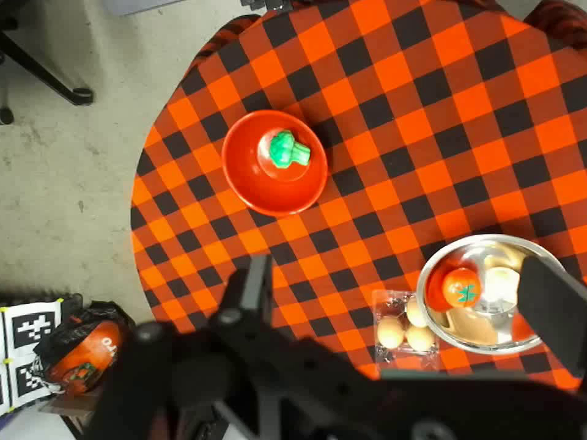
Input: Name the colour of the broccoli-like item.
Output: Bright green
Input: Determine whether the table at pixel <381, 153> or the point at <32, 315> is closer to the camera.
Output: table at pixel <381, 153>
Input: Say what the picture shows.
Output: The picture shows a robot gripper's view from above of a table with bowls, food-like items and a clear egg carton on it.
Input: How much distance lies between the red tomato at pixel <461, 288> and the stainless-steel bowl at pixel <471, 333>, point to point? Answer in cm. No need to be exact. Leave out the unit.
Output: 9
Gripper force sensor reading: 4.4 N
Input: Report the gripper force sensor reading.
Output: The gripper force sensor reads 4.4 N.
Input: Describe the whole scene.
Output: A round table with a checked cloth holds a bowl with a green broccoli-like piece in it, a shiny metal bowl with a tomato and other items, and a clear carton of eggs. Dark, blurry gripper parts cover the bottom of the view. Around the table is a grey floor, with a black-and-white marker pattern at the lower left.
